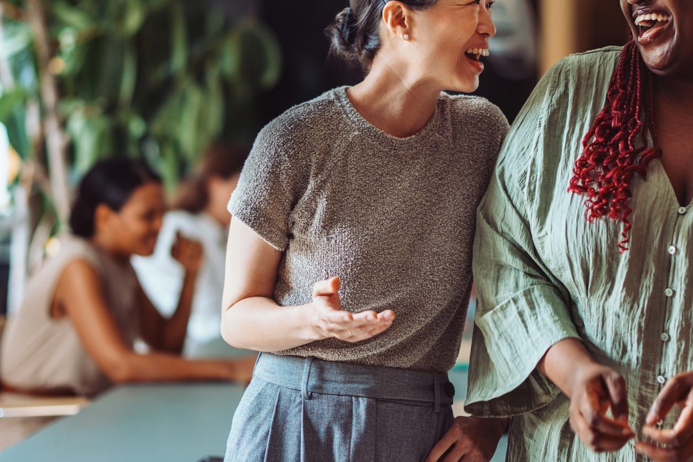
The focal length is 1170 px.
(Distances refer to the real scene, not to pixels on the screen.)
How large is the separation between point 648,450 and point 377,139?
540 mm

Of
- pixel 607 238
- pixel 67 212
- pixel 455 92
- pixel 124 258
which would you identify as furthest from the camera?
pixel 67 212

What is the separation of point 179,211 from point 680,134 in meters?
3.82

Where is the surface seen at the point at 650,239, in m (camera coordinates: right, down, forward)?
(0.34, 0.01, 1.32)

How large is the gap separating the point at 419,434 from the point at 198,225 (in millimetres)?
3452

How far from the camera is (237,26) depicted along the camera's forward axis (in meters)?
5.05

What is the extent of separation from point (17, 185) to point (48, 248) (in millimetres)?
282

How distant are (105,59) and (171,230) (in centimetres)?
83

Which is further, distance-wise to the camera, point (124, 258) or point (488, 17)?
point (124, 258)

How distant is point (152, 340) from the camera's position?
12.7 feet

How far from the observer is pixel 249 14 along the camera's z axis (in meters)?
5.82

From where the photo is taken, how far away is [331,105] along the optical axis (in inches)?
61.3

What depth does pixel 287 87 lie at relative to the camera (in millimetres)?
6023

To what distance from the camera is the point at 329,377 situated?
1.52 meters

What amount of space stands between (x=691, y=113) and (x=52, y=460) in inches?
52.4

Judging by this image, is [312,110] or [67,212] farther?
[67,212]

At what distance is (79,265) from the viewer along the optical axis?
3304mm

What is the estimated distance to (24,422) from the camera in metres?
3.27

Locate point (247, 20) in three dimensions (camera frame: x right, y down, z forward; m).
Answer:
(-0.44, -0.94, 5.19)

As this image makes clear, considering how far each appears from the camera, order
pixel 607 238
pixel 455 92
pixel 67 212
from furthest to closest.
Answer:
pixel 67 212
pixel 455 92
pixel 607 238

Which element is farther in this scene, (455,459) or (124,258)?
(124,258)

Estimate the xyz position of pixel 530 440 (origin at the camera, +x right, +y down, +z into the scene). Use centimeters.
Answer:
(23, 26, 146)

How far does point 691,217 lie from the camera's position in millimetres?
1304
